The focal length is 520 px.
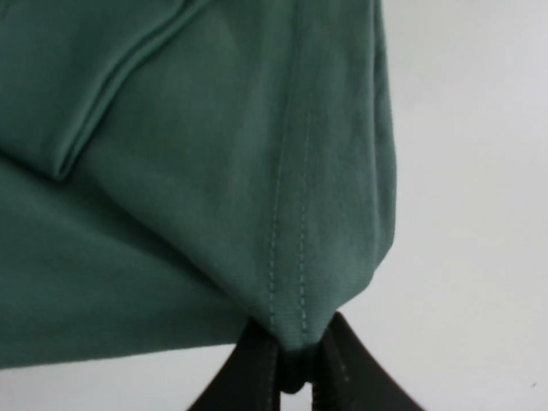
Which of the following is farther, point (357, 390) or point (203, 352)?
point (203, 352)

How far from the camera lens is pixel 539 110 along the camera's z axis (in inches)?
8.97

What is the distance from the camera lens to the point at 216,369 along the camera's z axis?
0.260 meters

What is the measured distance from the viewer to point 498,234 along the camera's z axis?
0.790 ft

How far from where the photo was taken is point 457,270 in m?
0.246

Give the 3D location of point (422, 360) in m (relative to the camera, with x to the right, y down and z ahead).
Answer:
(0.075, 0.078, 0.260)

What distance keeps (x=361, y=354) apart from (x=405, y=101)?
6.19 inches

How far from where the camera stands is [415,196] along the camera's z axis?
237mm

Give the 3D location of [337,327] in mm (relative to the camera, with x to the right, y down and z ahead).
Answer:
(13, 25, 104)

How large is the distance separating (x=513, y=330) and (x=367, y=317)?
0.237 feet

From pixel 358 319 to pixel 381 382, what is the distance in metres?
0.175

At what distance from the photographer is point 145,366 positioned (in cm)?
25.9

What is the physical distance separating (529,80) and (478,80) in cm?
2.2

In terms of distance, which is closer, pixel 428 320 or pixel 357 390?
pixel 357 390

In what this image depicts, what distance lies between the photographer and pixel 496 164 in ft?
0.768

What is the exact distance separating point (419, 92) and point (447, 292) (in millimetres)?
97

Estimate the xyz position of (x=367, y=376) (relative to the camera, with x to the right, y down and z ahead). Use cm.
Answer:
(1.5, 2.8, 8.5)

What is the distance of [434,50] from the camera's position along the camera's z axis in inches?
8.71

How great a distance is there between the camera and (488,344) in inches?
10.13
